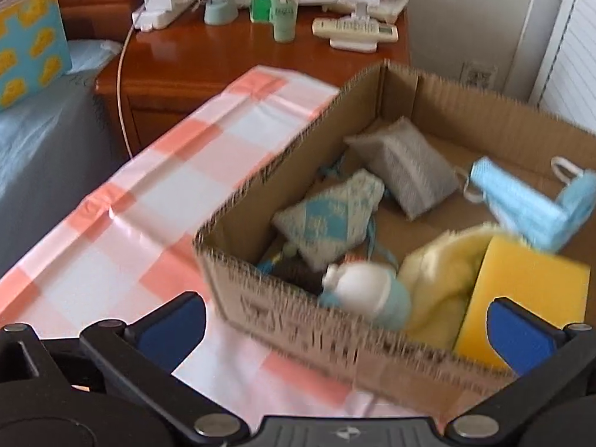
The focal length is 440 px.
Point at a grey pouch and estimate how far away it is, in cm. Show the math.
Position in the image: (397, 153)
Opposite edges: (379, 131), (438, 203)
Span in the image = sqrt((438 - 379)^2 + (203 - 131)^2) = 93 px
Actual span ≈ 7.3 cm
Distance from the camera = focal length * actual span / span in the image = 440 * 7.3 / 93 = 34.5 cm
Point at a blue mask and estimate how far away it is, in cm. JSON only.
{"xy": [543, 222], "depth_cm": 26.4}
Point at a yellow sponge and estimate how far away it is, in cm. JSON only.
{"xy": [550, 286], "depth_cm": 24.0}
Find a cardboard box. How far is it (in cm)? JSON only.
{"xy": [468, 124], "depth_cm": 37.9}
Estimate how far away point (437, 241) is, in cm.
29.1
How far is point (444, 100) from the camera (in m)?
0.376
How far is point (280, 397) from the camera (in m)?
0.238
